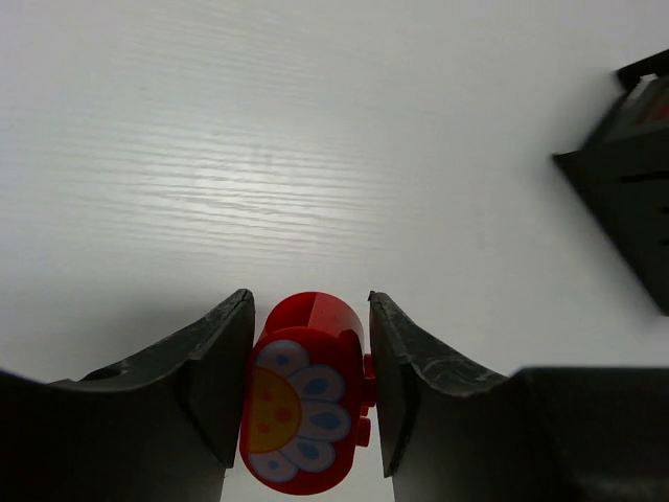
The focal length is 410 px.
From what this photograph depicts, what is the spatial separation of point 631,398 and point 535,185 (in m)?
0.31

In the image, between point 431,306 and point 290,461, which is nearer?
point 290,461

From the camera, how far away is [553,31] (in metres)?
0.31

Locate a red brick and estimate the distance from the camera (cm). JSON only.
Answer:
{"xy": [305, 403], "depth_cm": 11.8}

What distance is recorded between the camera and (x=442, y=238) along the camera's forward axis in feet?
0.91

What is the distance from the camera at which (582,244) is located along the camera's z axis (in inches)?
12.77

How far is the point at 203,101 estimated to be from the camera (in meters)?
0.22

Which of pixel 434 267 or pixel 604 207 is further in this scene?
pixel 604 207

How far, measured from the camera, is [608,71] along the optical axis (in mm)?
331

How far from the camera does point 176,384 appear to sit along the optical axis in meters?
0.07

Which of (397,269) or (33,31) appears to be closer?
(33,31)

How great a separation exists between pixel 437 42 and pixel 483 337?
0.21m

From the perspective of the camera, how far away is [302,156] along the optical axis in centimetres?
24.3

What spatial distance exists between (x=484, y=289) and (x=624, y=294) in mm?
148

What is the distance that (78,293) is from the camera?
0.20 metres

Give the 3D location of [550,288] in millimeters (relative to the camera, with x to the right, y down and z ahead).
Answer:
(172, 25, 313)

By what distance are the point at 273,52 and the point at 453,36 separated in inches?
5.09

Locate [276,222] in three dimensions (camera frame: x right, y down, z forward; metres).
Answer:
(-0.029, -0.019, 0.239)
